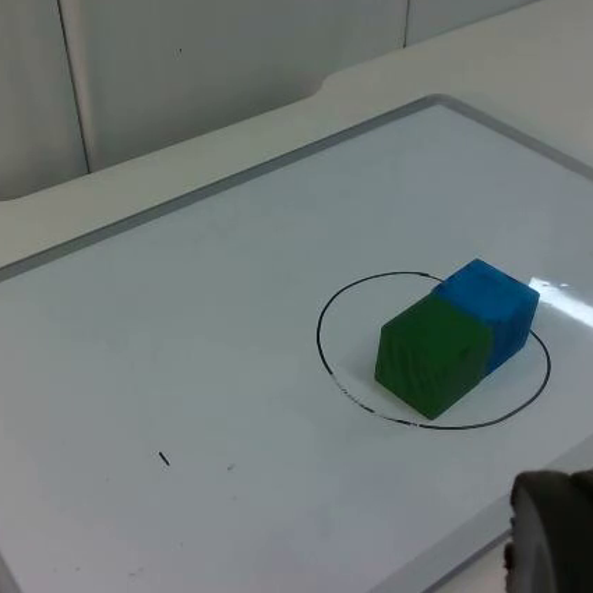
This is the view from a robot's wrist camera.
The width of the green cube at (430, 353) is 2.7 in.
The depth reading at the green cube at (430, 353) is 19.7 in.
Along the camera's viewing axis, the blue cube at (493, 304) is 20.8 in out.
